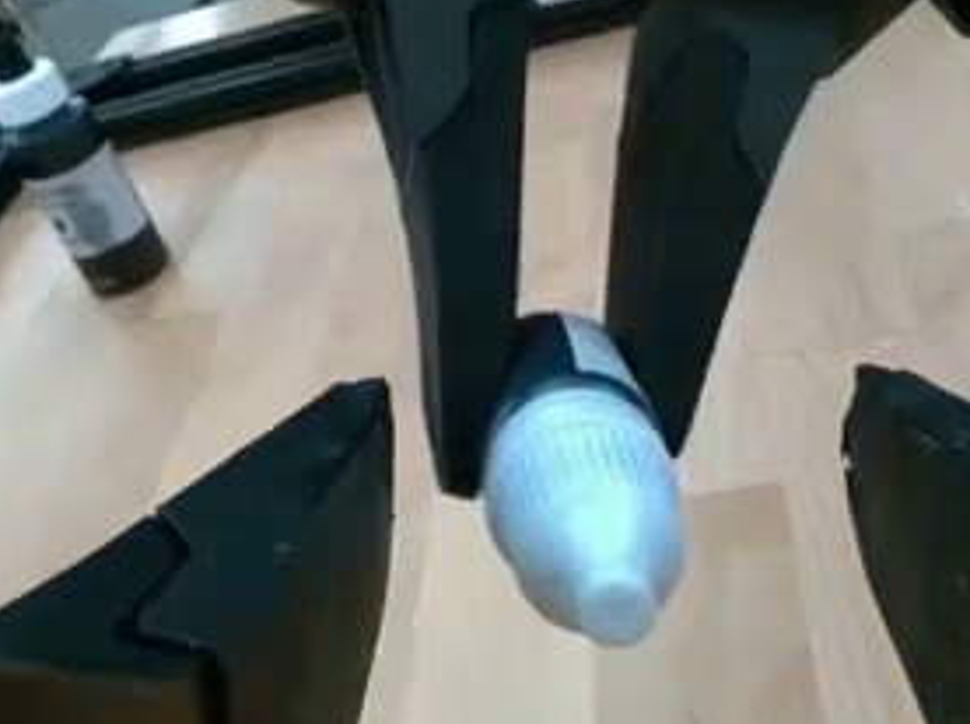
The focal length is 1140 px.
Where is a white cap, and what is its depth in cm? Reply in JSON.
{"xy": [579, 473], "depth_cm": 9.6}
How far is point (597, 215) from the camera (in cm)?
40.4
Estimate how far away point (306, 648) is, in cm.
7.6
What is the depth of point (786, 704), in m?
0.235
